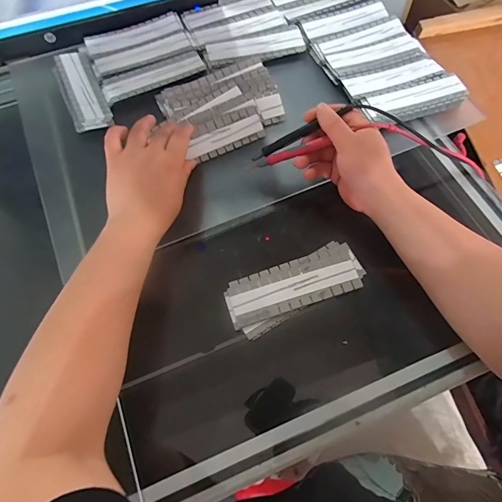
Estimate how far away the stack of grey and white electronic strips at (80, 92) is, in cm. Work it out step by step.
Edge pixels: (67, 52), (96, 129)
Real size ≈ 10.2 cm
Apparent size = √((96 - 67)² + (129 - 52)²) = 82 px
Focal length ≈ 350 px
Distance = focal length × real size / apparent size = 350 × 10.2 / 82 = 43.5 cm
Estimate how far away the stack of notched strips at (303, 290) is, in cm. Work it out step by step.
Edge pixels: (230, 317), (360, 264)
Real size ≈ 13.6 cm
Apparent size = √((360 - 230)² + (317 - 264)²) = 140 px
Distance = focal length × real size / apparent size = 350 × 13.6 / 140 = 34.0 cm
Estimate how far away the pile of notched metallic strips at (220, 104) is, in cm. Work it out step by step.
Edge pixels: (165, 117), (272, 78)
Real size ≈ 13.8 cm
Apparent size = √((272 - 165)² + (117 - 78)²) = 114 px
Distance = focal length × real size / apparent size = 350 × 13.8 / 114 = 42.4 cm
